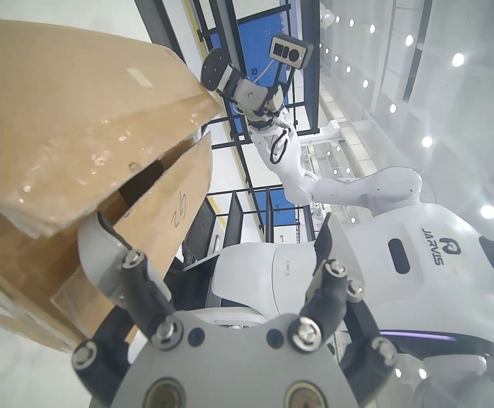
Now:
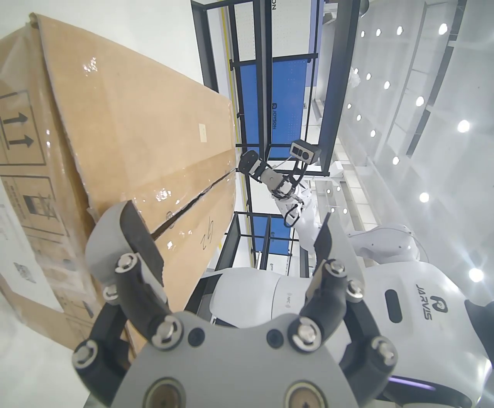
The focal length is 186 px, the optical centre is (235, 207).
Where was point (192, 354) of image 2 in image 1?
on the gripper
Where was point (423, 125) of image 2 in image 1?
[416, 66]
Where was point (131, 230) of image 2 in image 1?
moved
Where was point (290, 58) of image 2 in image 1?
[261, 16]
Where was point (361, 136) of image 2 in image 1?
[354, 89]
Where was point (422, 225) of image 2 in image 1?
[428, 171]
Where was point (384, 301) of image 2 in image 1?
[388, 252]
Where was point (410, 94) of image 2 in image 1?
[398, 34]
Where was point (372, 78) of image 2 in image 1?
[356, 24]
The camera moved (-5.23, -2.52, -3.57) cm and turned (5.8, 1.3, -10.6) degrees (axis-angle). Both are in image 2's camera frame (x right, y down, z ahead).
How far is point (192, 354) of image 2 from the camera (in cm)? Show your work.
Same point in image 1: it moves with the camera, so can't triangulate
Estimated depth ≈ 5.2 cm
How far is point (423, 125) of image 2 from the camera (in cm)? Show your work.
Same point in image 1: (416, 66)
Lens distortion: too large to triangulate
Estimated depth ≈ 363.8 cm
